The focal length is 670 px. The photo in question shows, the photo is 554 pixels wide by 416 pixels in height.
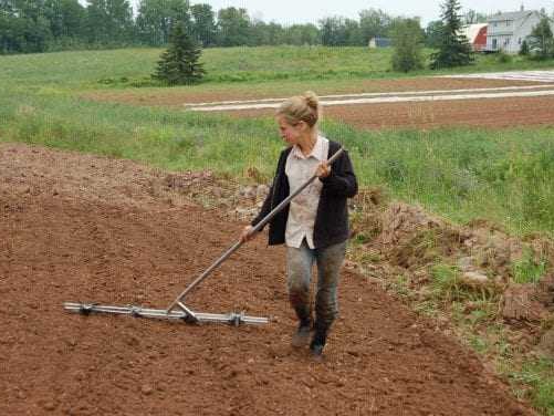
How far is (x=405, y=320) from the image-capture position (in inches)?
223

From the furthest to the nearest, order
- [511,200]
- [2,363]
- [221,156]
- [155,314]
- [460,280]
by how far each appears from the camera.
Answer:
1. [221,156]
2. [511,200]
3. [460,280]
4. [155,314]
5. [2,363]

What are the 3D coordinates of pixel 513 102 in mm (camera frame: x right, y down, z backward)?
(8774, -3920, -25382)

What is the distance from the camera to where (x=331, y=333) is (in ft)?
17.1

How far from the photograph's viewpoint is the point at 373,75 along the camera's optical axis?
46246 mm

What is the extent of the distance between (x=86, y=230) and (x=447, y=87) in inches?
1186

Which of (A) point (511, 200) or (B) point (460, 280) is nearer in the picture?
(B) point (460, 280)

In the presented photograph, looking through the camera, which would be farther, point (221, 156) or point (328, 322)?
point (221, 156)

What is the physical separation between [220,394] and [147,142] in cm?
1078

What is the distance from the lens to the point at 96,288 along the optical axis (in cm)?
566

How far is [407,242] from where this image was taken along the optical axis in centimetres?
714

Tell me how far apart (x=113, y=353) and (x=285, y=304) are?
1.83 m

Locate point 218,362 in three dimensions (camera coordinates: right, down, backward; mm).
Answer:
(-385, 1012, -4406)

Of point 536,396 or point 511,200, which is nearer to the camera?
point 536,396

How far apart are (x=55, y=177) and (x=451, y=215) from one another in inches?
228

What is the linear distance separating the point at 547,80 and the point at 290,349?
3586 cm

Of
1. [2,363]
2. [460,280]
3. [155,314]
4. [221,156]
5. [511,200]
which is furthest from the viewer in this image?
[221,156]

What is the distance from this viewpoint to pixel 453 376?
463cm

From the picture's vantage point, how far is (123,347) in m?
4.46

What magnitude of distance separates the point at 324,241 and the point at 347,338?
4.07 feet

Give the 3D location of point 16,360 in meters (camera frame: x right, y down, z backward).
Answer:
(-1.61, 0.94, -4.09)

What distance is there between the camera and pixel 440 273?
6.35 meters

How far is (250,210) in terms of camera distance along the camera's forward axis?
9118mm
